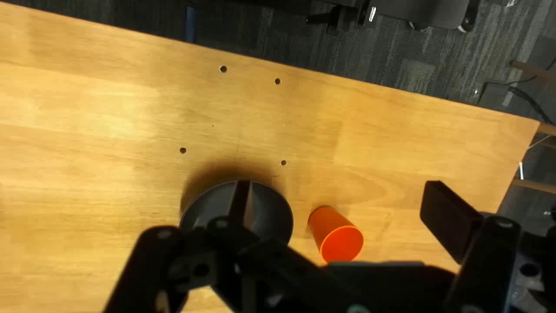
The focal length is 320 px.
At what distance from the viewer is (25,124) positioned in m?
0.410

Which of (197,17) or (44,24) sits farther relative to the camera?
(197,17)

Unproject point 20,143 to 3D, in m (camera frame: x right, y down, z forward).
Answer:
(-0.337, -0.019, 0.416)

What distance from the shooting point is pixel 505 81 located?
1618 mm

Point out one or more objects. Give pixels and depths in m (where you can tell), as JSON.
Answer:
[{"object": "bowl", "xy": [271, 213], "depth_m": 0.532}, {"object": "cup", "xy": [333, 235]}]

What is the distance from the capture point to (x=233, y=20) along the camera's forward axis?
1.199 metres

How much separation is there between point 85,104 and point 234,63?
8.02 inches

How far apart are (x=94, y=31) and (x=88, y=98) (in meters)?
0.084

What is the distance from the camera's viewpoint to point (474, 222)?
12.3 centimetres

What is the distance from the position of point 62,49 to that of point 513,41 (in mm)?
1867

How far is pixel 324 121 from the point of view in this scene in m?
0.514

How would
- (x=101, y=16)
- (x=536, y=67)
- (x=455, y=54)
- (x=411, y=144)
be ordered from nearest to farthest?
(x=411, y=144)
(x=101, y=16)
(x=455, y=54)
(x=536, y=67)

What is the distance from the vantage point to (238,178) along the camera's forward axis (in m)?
0.480

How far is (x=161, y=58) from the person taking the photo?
422 mm

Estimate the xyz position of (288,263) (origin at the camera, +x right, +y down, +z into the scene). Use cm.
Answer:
(0.2, 2.9, 8.7)

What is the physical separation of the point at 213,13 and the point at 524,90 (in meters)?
1.617

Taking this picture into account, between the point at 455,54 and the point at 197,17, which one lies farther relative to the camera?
the point at 455,54

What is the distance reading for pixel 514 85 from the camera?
164.2 centimetres
